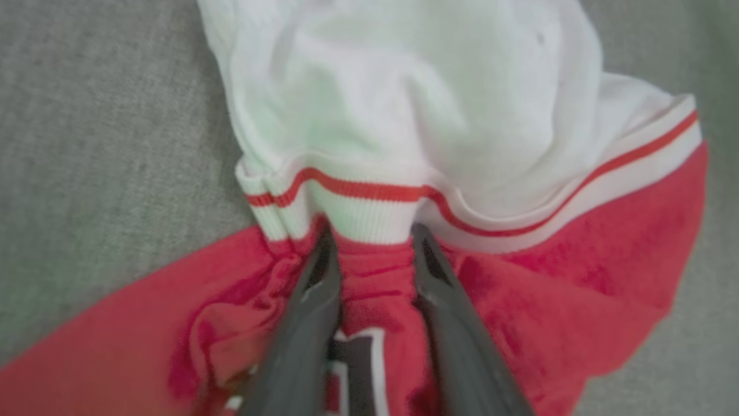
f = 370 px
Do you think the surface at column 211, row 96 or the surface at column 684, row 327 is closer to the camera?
the surface at column 211, row 96

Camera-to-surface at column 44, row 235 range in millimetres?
82 mm

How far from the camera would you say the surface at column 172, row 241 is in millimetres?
89 mm

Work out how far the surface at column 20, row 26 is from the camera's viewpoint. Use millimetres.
82 mm

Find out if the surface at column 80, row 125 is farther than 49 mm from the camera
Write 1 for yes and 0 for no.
1

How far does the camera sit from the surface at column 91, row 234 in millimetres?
84 mm

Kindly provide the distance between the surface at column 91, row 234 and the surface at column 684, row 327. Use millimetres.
224 mm

